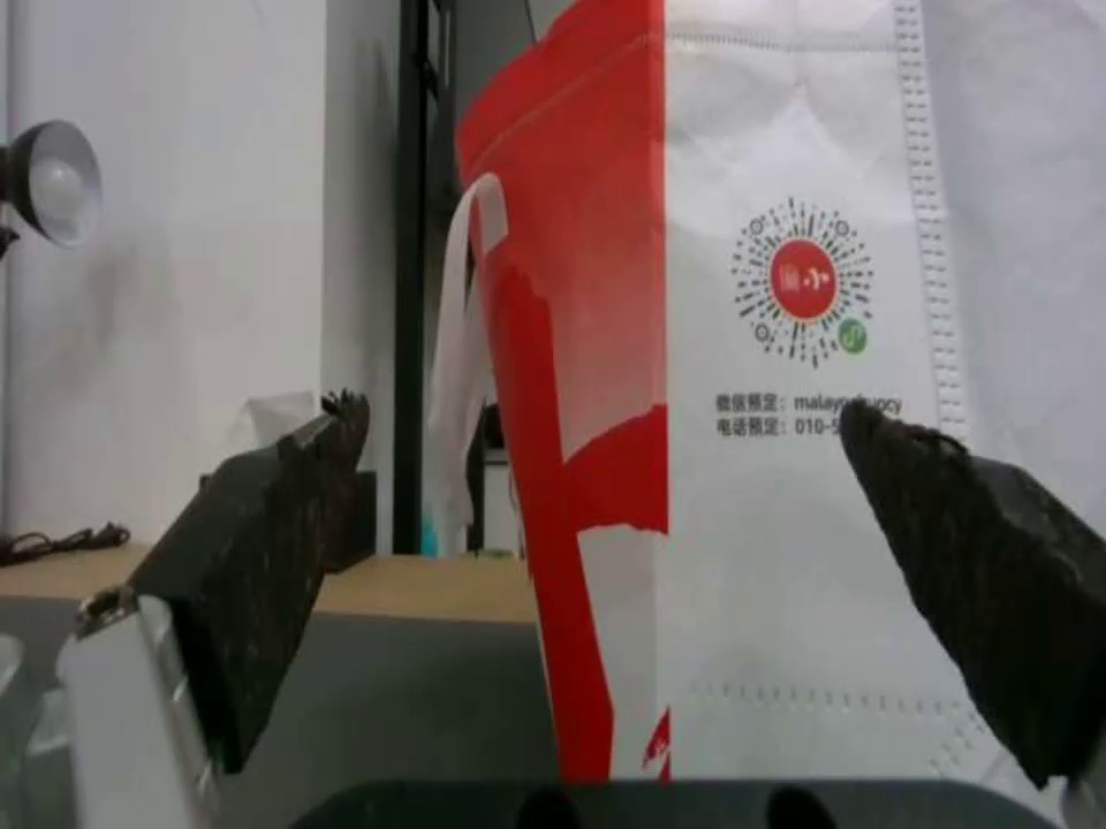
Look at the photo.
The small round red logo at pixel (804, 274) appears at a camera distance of 18.5 centimetres.
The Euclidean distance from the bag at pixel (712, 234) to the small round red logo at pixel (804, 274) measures 3.2 centimetres.
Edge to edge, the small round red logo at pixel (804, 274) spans 2.1 centimetres.
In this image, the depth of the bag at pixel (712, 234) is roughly 19.1 centimetres.
